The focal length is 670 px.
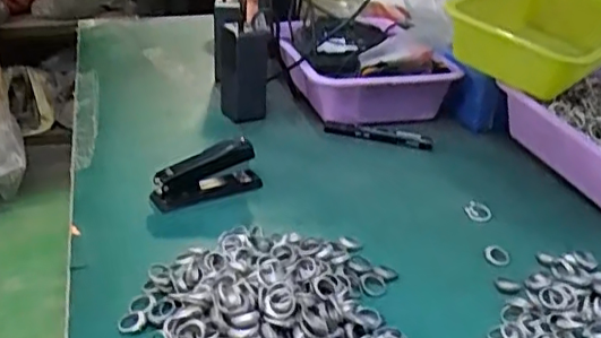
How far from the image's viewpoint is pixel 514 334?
22.06 inches

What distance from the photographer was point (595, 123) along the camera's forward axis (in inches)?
31.47

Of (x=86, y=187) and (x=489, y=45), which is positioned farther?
(x=489, y=45)

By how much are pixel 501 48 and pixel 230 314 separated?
0.544 m

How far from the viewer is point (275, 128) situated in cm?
93.5

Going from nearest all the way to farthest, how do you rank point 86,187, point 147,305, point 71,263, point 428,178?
point 147,305
point 71,263
point 86,187
point 428,178

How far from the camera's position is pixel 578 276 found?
63.3cm

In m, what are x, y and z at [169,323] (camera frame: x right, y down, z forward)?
(-0.104, 0.122, 0.525)

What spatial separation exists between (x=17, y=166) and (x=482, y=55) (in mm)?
1612

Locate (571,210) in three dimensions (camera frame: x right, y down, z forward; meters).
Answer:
(0.307, 0.048, 0.791)

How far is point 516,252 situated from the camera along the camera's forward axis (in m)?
0.679

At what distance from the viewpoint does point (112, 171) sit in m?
0.775

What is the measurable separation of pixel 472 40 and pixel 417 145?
153mm

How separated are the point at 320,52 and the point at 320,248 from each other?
0.473 m

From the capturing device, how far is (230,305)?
1.622ft

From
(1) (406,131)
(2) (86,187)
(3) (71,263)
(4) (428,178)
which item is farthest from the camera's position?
(1) (406,131)

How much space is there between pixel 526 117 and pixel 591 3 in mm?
281

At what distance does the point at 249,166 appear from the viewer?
0.783 metres

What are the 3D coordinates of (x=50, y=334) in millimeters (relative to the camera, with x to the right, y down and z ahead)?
(-582, 384, 1526)

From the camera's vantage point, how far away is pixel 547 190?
0.846 metres

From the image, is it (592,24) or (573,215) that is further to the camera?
(592,24)

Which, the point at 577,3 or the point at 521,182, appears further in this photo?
the point at 577,3

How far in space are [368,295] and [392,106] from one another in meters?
0.413
